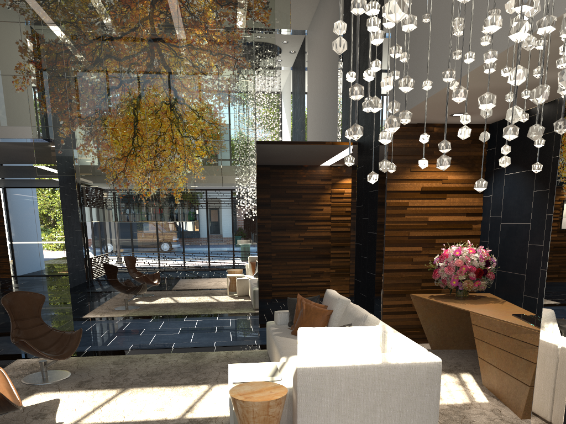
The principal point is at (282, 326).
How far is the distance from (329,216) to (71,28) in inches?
232

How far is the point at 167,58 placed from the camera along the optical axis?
18.9ft

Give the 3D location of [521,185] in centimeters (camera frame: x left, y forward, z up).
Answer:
(-266, 532, 158)

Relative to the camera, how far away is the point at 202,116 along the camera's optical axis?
5.95 m

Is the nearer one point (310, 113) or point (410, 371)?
point (410, 371)

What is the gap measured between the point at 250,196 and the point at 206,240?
934mm

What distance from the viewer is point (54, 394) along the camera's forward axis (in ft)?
15.2

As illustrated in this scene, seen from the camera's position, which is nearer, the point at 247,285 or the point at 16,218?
the point at 247,285

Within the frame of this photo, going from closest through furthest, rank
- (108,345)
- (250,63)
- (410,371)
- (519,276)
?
(410,371)
(519,276)
(250,63)
(108,345)

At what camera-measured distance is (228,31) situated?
5783 mm

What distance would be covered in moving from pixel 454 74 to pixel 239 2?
554 centimetres

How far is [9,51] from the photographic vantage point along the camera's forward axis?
556 cm

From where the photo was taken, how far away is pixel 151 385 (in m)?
4.87

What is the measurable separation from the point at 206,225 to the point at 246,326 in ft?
5.44

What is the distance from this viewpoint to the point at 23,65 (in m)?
5.61

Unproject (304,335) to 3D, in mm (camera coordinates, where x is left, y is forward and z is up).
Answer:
(-156, 3416, -65)

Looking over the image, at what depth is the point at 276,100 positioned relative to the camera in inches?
270

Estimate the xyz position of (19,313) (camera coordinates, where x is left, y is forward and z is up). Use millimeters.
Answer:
(2840, 5128, 135)

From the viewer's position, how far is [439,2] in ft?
14.2

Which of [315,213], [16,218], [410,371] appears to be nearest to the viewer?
[410,371]

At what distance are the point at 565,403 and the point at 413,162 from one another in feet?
12.9

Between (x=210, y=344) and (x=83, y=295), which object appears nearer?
(x=210, y=344)

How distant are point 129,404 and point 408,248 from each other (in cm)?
390
